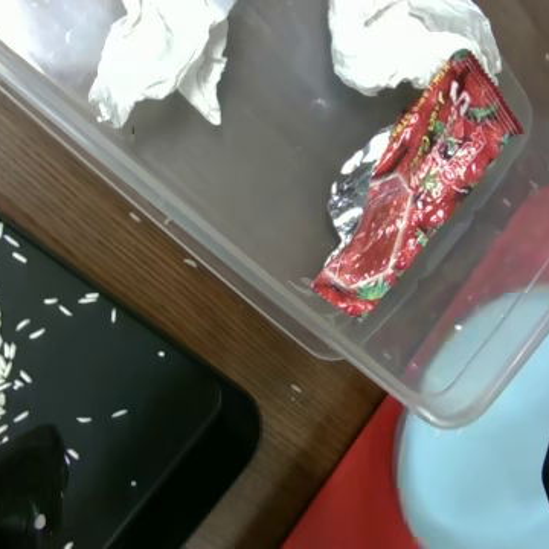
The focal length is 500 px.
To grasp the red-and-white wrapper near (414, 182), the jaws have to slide right.
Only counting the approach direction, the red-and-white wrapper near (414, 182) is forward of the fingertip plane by 0.17 m.
